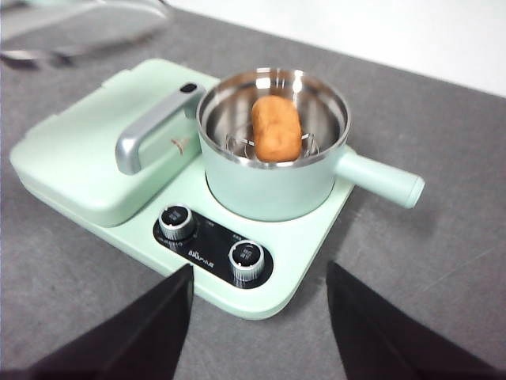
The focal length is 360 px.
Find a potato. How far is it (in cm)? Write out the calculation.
Position in the image: (276, 128)
Edge pixels: (253, 129), (300, 126)
Size in the image = √((300 − 253)² + (129 − 126)²) = 47 px
Real size ≈ 4.9 cm
Depth = focal length × real size ÷ size in the image = 360 × 4.9 ÷ 47 = 37.5 cm
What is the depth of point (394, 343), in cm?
7.4
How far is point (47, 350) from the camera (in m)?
0.346
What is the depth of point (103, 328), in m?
0.080
